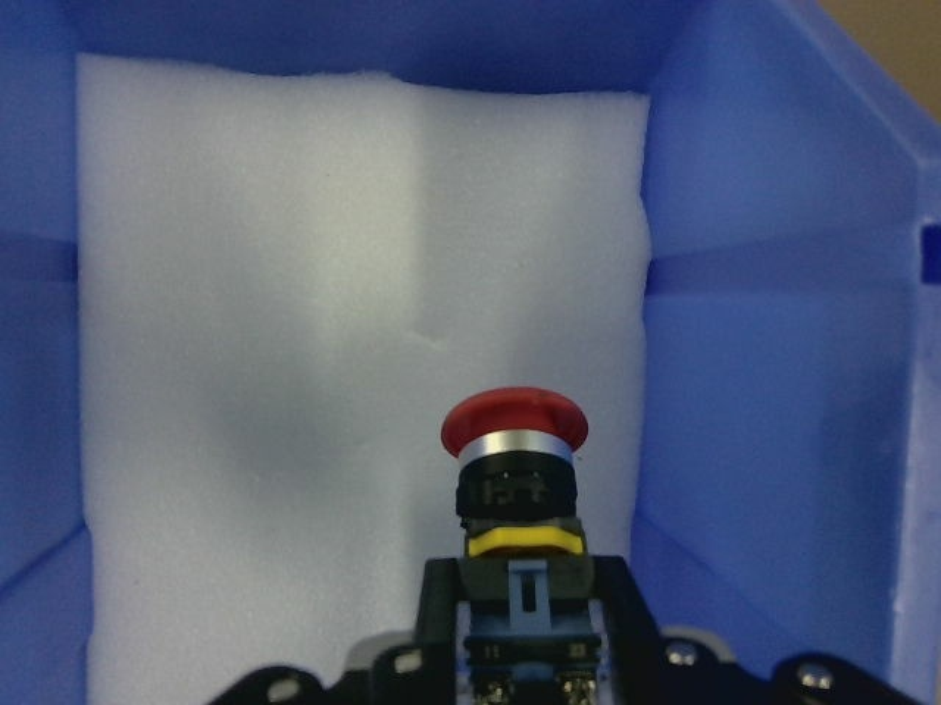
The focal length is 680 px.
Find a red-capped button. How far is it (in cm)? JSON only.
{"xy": [510, 407], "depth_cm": 16.6}
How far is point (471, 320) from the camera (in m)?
0.223
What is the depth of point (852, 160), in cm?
14.0
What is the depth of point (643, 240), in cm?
22.9
